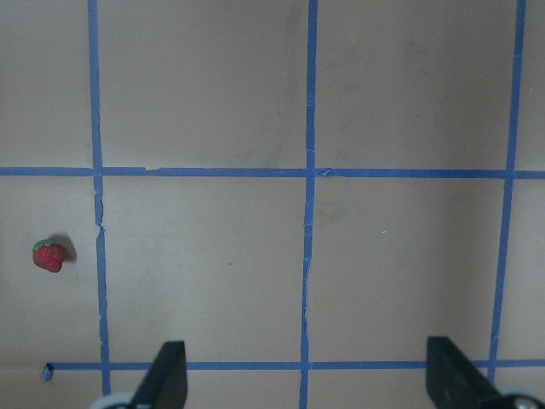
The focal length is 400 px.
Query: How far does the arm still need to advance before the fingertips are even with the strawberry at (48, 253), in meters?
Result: 0.267 m.
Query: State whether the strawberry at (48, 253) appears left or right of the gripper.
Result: Left.
